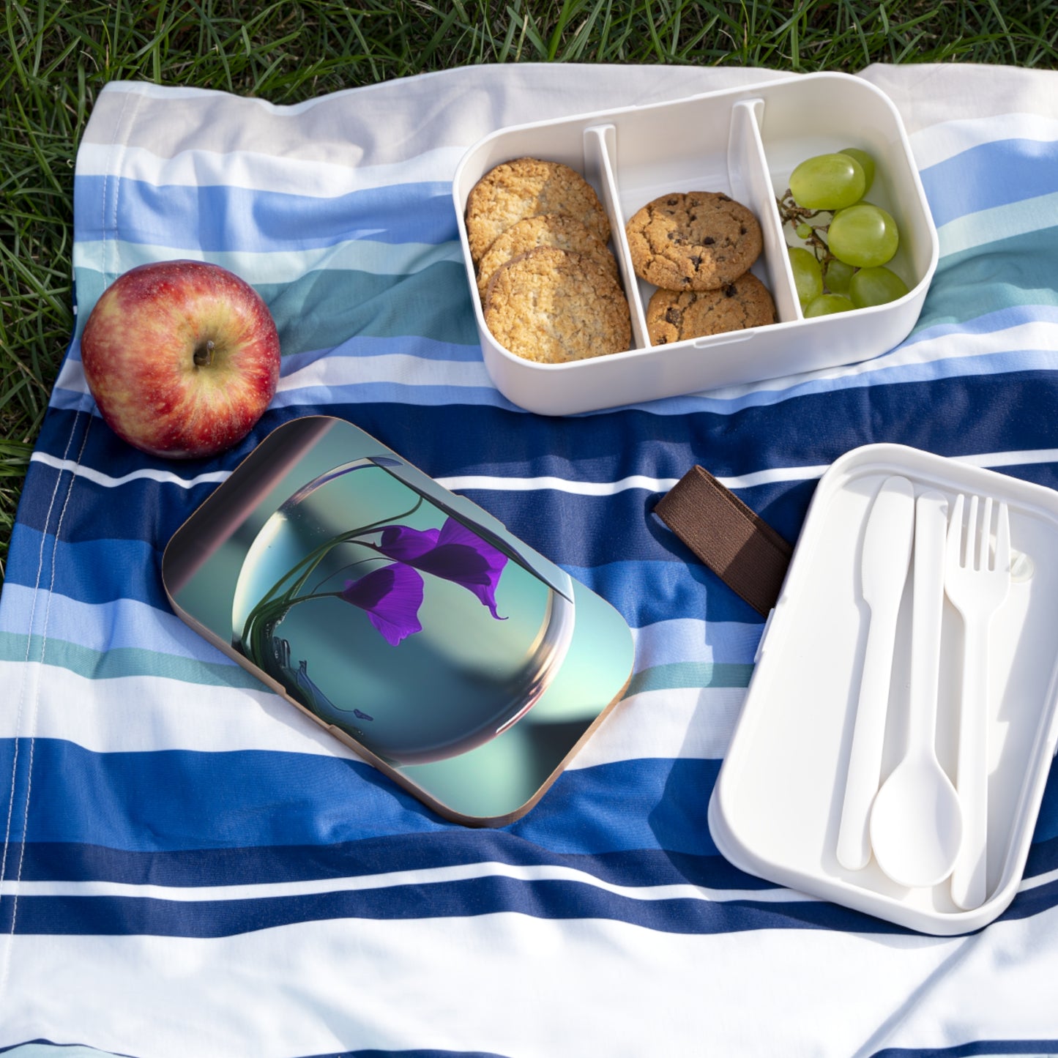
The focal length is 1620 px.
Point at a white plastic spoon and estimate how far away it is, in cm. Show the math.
Location: (918, 774)
Endpoints: (912, 884), (931, 491)
Span in pixels = sqrt((931 - 912)^2 + (884 - 491)^2) = 393 px
Actual span ≈ 14.0 cm
Distance from the camera = focal length * actual span / span in pixels = 1620 * 14.0 / 393 = 57.7 cm
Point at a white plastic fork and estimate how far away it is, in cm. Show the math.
Location: (976, 610)
Endpoints: (969, 908), (976, 498)
Span in pixels = sqrt((976 - 969)^2 + (908 - 498)^2) = 410 px
Actual span ≈ 14.8 cm
Distance from the camera = focal length * actual span / span in pixels = 1620 * 14.8 / 410 = 58.5 cm
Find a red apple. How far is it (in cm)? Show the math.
Location: (180, 358)
Endpoints: (125, 273), (235, 442)
Span in pixels = sqrt((235 - 125)^2 + (442 - 273)^2) = 202 px
Actual span ≈ 7.7 cm
Distance from the camera = focal length * actual span / span in pixels = 1620 * 7.7 / 202 = 61.8 cm
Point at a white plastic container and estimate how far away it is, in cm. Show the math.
Location: (748, 175)
Endpoints: (477, 310), (913, 166)
Span in pixels = sqrt((913 - 477)^2 + (310 - 166)^2) = 459 px
Actual span ≈ 18.0 cm
Distance from the camera = focal length * actual span / span in pixels = 1620 * 18.0 / 459 = 63.5 cm
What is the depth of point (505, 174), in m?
0.640
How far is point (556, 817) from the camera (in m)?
0.598
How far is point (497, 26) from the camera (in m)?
0.712
